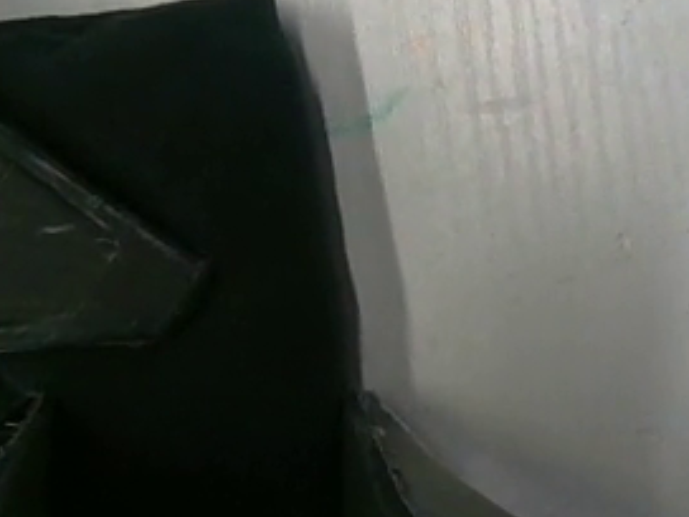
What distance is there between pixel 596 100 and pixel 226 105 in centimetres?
5.1

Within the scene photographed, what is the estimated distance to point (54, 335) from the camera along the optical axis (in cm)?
12.7

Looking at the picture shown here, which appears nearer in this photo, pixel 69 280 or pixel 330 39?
pixel 69 280

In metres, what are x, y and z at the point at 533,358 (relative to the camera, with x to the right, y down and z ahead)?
(0.027, 0.014, 0.145)

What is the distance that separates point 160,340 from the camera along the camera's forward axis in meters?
0.137

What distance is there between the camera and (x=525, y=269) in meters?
0.144

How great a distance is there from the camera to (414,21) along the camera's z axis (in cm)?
14.5

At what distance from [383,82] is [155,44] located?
0.113 feet

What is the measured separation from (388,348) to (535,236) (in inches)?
1.13

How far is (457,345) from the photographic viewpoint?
0.490 feet

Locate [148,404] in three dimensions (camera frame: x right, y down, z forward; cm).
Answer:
(-2.8, 2.1, 13.8)

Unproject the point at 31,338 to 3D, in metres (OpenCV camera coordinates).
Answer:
(-0.041, 0.010, 0.127)

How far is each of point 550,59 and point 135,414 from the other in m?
0.076

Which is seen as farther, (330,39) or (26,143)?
(330,39)

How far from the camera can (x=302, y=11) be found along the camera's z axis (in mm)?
151

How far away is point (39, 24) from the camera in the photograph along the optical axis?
0.156m

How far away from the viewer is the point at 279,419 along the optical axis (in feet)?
0.464

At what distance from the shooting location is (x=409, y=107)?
0.147 m

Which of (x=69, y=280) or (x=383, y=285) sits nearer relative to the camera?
(x=69, y=280)

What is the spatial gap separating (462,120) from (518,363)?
0.119 feet
